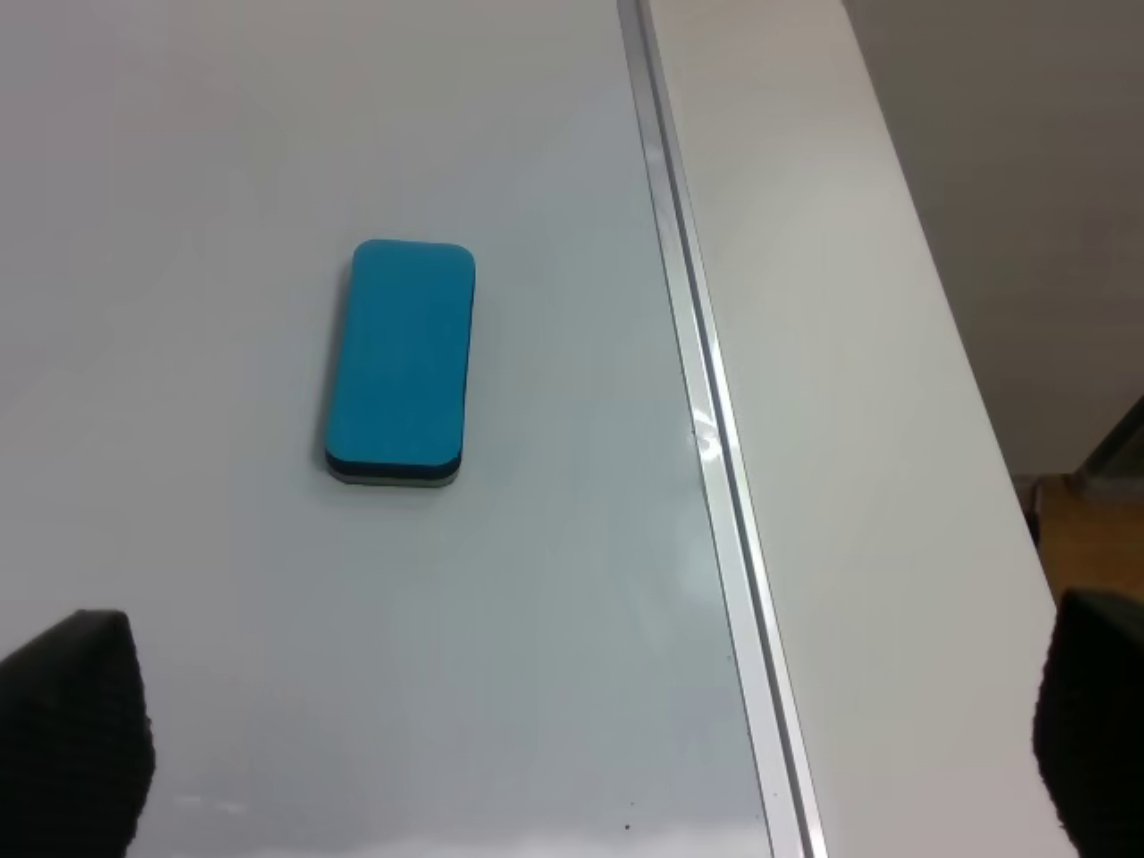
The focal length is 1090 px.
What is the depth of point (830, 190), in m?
0.580
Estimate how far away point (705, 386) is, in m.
0.482
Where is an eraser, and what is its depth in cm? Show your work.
Pixel: (401, 363)
Endpoints: (334, 358), (467, 369)
Span in the image = √((467 − 334)² + (369 − 358)²) = 133 px
Real span ≈ 5.4 cm
Depth = focal length × real span / span in the image = 1090 × 5.4 / 133 = 44.3 cm
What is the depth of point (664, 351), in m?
0.494
